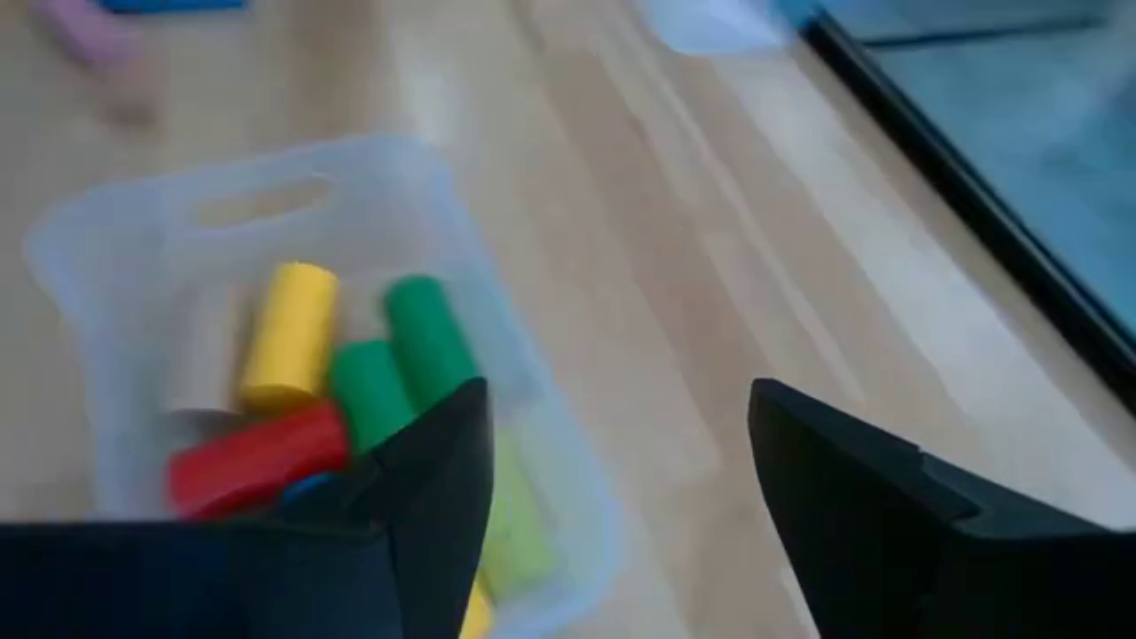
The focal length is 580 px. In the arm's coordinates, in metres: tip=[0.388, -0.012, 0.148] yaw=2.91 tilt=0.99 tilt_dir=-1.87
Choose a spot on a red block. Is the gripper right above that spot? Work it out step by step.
Red block: at (235, 473)
Spot straight below the gripper: (558, 567)
Gap right in the picture ≈ -0.119 m
Gap up in the picture ≈ 0.027 m
Picture right, in the arm's axes = (cos(yaw), sin(yaw)) = (cos(2.91), sin(2.91)) = (-0.973, 0.230)
Picture up, in the arm's axes = (-sin(yaw), cos(yaw)) = (-0.230, -0.973)
Move = gap right × picture right + gap up × picture up = -0.119 × (-0.973, 0.230) + 0.027 × (-0.230, -0.973) = (0.110, -0.054) m
Target = tip + move = (0.388, -0.012) + (0.110, -0.054) = (0.498, -0.066) m
Distance to move = √(0.110² + (-0.054)²) = 0.123 m
Lined up (within 0.02 m)? 0.123 ≥ 0.02, so no
